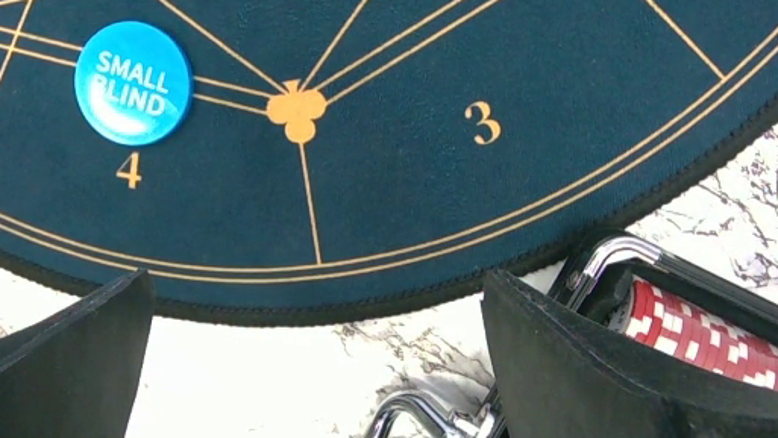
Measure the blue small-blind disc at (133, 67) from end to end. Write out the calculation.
Actual size ≈ 5.0 cm
Edges: (133, 21), (133, 144)
Size in the image = 144 - 21 = 123 px
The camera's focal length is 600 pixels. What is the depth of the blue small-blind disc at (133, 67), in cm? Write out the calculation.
Distance = focal length · actual size / size in the image = 600 · 5.0 / 123 = 24.4 cm
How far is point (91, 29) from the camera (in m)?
0.247
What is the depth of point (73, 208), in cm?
26.0
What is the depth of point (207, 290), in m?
0.257
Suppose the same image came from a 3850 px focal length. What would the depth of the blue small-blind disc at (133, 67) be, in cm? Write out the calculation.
Distance = focal length · actual size / size in the image = 3850 · 5.0 / 123 = 156.5 cm
